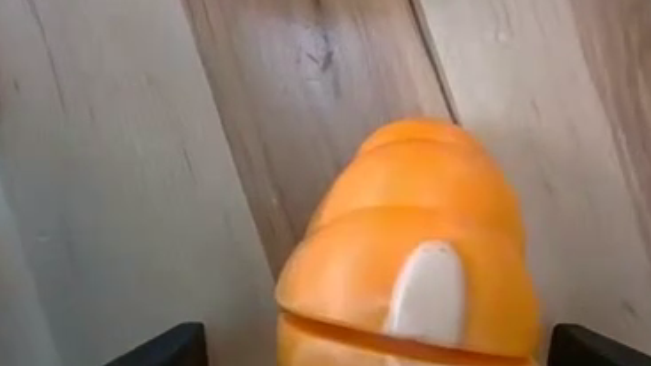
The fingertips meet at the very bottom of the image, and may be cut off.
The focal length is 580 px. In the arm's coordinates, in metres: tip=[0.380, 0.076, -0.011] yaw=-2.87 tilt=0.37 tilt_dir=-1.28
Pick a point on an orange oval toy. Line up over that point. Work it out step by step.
Orange oval toy: pixel (407, 290)
Going straight down, the gripper lands at: (390, 354)
Error right in the picture ≈ -0.001 m
Error up in the picture ≈ 0.013 m
Picture right, in the arm's axes = (cos(yaw), sin(yaw)) = (cos(-2.87), sin(-2.87)) = (-0.963, -0.268)
Picture up, in the arm's axes = (-sin(yaw), cos(yaw)) = (0.268, -0.963)
Move = error right × picture right + error up × picture up = -0.001 × (-0.963, -0.268) + 0.013 × (0.268, -0.963) = (0.004, -0.012) m
New position = tip + move = (0.380, 0.076) + (0.004, -0.012) = (0.384, 0.064) m
Length of the move = √(0.004² + (-0.012)²) = 0.013 m
Lined up already (within 0.02 m)? 0.013 < 0.02, so yes
